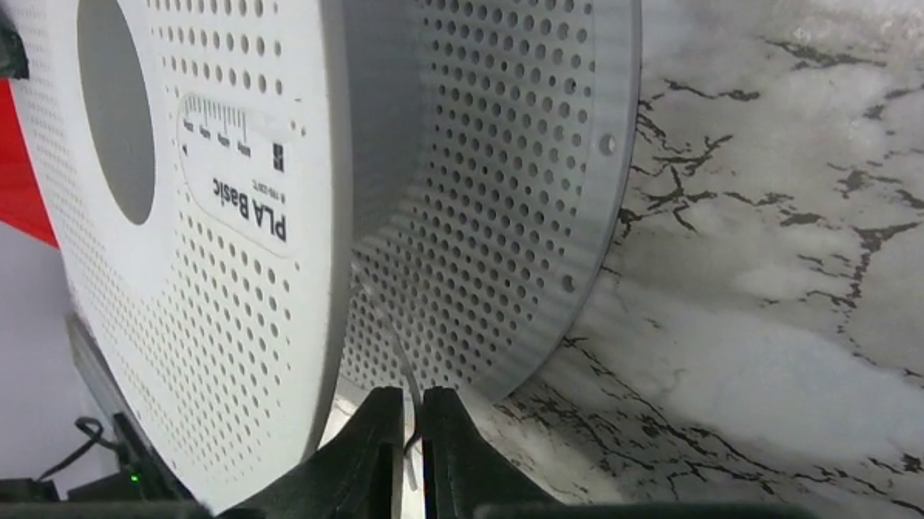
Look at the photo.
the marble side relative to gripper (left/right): Right.
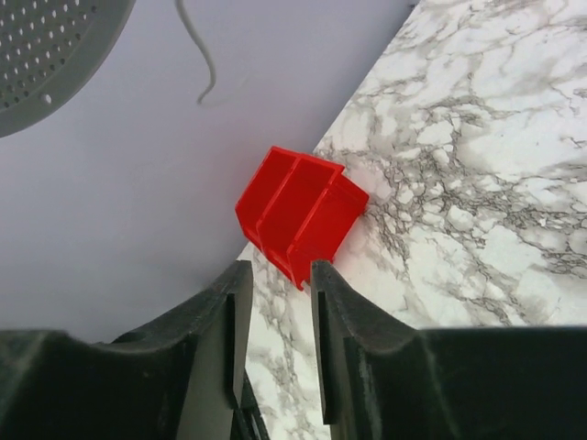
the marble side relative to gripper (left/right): Right.
